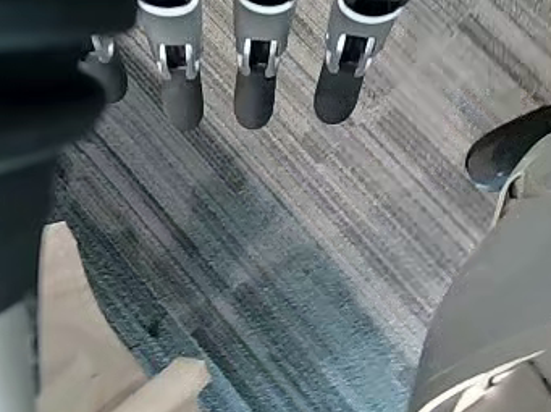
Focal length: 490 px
Work out how far the spot at (x=154, y=29) is from the camera's viewpoint. I need it in centimetres.
=> 14.1 cm.
What's the spatial distance between the spot at (x=121, y=13) and the spot at (x=343, y=252) (centimetres)?
=> 57.2 cm.
Give me the depth of the spot at (x=407, y=362). I need it in centimetres.
=> 60.3 cm.
which is deeper the spot at (x=144, y=338) or the spot at (x=121, y=13)
=> The spot at (x=144, y=338).
Tell me the distance from the viewpoint to the spot at (x=343, y=252). I need it in centimetres.
=> 61.6 cm.
